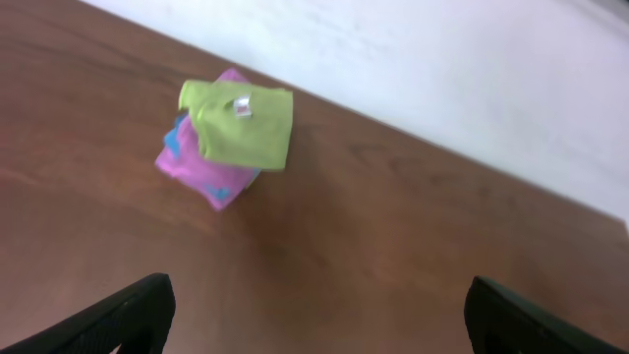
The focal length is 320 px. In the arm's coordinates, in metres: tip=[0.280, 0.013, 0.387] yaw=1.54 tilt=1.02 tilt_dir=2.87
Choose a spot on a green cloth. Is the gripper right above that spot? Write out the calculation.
Green cloth: pixel (243, 124)
Spot straight below the gripper: (201, 342)
Gap right in the image ≈ -0.004 m
Gap up in the image ≈ 0.265 m
Image right, in the arm's axes = (cos(yaw), sin(yaw)) = (cos(1.54), sin(1.54)) = (0.031, 1.000)
Image up, in the arm's axes = (-sin(yaw), cos(yaw)) = (-1.000, 0.031)
Move = gap right × image right + gap up × image up = -0.004 × (0.031, 1.000) + 0.265 × (-1.000, 0.031) = (-0.265, 0.004) m
New position = tip + move = (0.280, 0.013) + (-0.265, 0.004) = (0.015, 0.017) m
Distance to move = √((-0.265)² + 0.004²) = 0.265 m
Lined up (within 0.02 m)? 0.265 ≥ 0.02, so no
